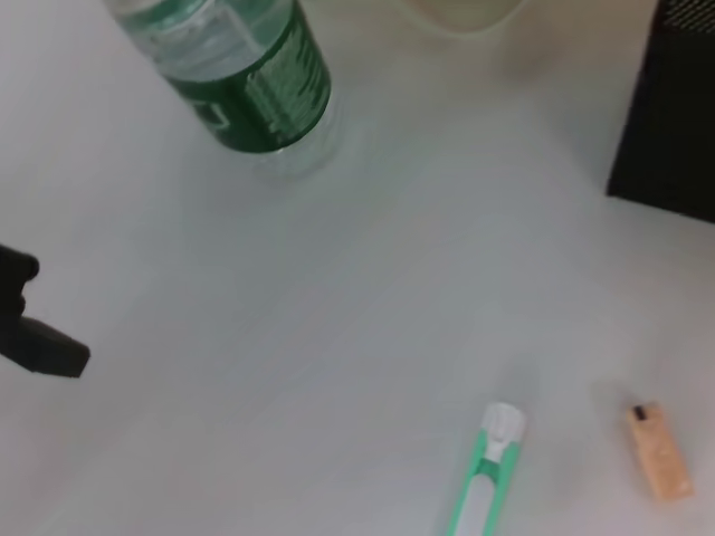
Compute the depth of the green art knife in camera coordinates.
About 24.0 cm.

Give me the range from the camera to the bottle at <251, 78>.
I'd say 24.3 cm.

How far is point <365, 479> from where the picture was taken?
Somewhere near 26.0 cm.

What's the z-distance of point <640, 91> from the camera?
About 20.7 cm from the camera.

